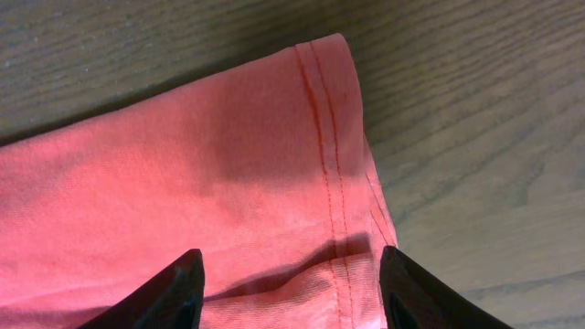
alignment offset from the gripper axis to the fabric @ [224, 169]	Left by 2.6 cm, then up by 2.0 cm.
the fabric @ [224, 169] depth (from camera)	11.8 cm.
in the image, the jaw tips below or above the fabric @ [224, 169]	Below.
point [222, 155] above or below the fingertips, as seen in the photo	Above.
